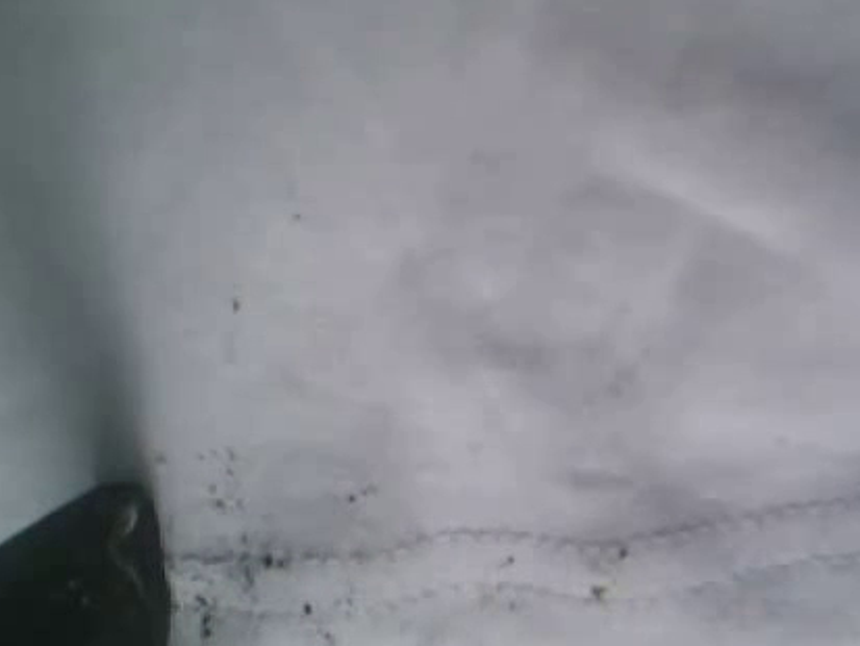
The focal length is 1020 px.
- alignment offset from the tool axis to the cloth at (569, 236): 0 cm to the left / 4 cm up.
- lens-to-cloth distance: 11 cm.
